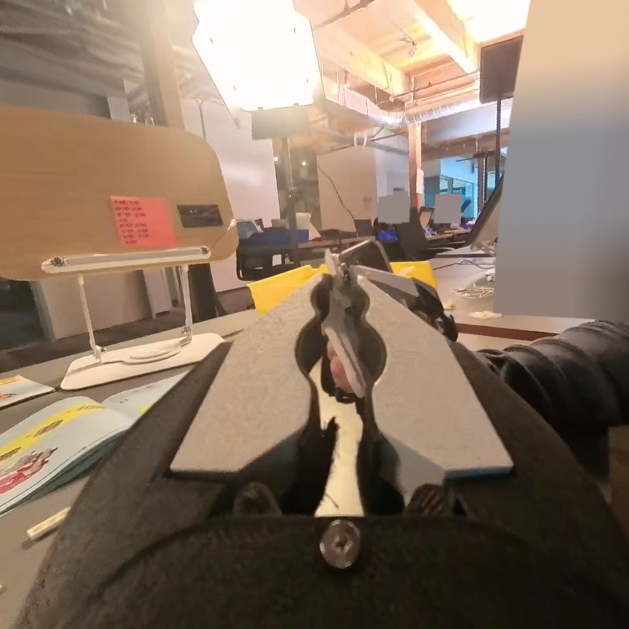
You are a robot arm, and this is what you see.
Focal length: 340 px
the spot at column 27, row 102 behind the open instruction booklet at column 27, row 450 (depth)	303 centimeters
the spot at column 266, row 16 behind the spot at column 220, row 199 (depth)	10 centimeters
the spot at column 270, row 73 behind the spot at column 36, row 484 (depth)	58 centimeters
